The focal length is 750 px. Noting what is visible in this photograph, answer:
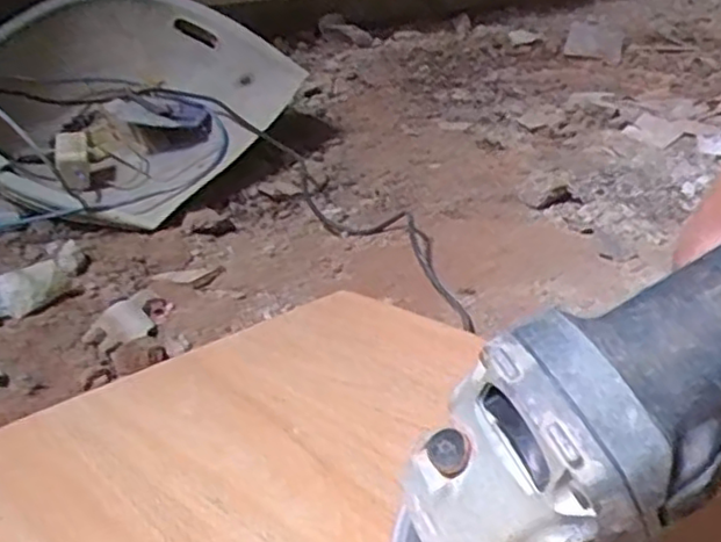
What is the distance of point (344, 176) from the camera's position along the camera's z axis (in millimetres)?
1073

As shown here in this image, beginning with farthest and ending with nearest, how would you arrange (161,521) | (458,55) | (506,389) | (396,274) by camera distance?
(458,55)
(396,274)
(161,521)
(506,389)

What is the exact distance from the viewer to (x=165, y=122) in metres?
1.035

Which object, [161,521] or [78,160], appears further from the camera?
[78,160]

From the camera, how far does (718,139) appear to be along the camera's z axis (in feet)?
3.472

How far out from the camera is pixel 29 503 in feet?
1.317

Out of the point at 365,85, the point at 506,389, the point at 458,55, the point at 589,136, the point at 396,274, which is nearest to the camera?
the point at 506,389

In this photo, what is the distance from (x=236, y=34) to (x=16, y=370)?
63.0 centimetres

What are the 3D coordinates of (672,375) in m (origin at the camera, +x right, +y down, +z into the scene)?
(0.095, 0.032, 0.233)

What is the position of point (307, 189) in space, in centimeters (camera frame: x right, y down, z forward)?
(-7.3, -11.2, 103.5)

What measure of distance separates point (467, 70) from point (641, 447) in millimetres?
1450

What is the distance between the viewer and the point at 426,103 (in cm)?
136.0

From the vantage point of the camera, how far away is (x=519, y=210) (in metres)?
0.879

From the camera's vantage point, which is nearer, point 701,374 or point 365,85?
point 701,374

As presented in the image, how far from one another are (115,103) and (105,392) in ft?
2.263

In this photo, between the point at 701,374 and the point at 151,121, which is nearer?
the point at 701,374

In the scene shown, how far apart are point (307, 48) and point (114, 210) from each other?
838 millimetres

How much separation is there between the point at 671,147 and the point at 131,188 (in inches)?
29.22

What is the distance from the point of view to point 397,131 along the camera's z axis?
1201 millimetres

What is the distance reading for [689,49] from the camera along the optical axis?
1.732 metres

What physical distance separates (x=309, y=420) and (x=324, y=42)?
1.283m

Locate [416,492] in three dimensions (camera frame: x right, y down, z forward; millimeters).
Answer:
(19, 77, 264)

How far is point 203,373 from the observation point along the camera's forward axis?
1.711 feet
